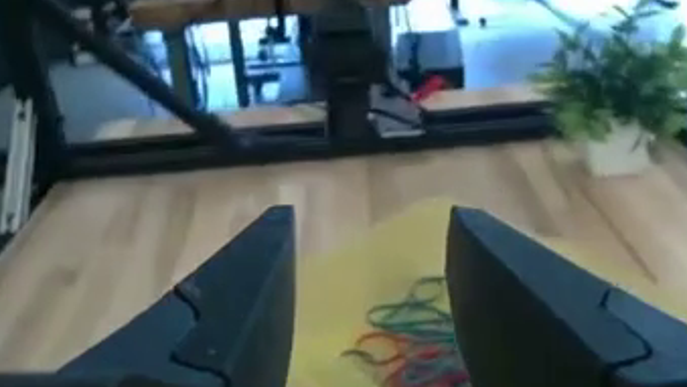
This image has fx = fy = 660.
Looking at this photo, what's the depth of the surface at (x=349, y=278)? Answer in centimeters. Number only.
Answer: 50.7
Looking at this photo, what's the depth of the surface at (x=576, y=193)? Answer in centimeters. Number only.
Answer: 66.6
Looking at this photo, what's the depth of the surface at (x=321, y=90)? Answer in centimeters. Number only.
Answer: 74.9
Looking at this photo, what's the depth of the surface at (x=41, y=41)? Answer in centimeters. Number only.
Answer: 70.8
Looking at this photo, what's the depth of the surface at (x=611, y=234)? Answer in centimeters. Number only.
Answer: 59.7
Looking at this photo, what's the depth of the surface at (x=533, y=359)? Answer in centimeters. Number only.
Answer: 7.8
